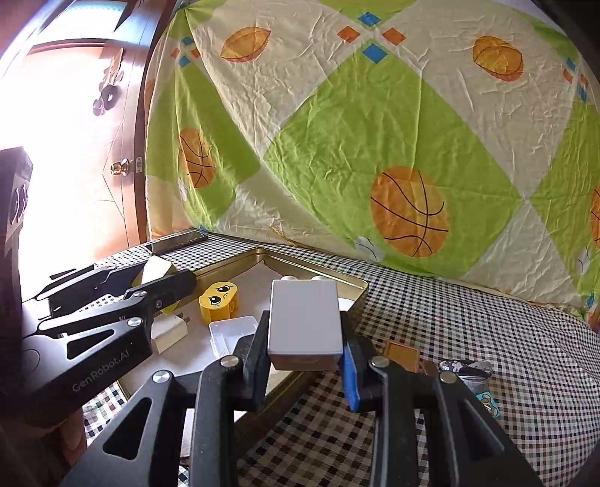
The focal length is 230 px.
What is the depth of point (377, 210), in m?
0.394
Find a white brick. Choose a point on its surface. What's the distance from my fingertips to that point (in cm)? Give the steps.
Where the fingertips would meet: pixel (304, 321), depth: about 12.9 cm
White brick: pixel (305, 318), depth: about 9.7 cm
Forward = object depth - fingertip depth = 9.7 - 12.9 = -3.2 cm
Right of the fingertips: about 0.0 cm
Down from the fingertips: about -1.0 cm
Distance = sqrt(forward^2 + right^2 + down^2) = sqrt((-3.2)^2 + 0.0^2 + (-1.0)^2) = 3.4 cm
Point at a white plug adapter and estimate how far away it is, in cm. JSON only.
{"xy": [169, 330], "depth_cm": 20.5}
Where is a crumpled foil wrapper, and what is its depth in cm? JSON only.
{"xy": [465, 371], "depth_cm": 16.2}
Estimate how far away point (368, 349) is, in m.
0.087
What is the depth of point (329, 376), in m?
0.207
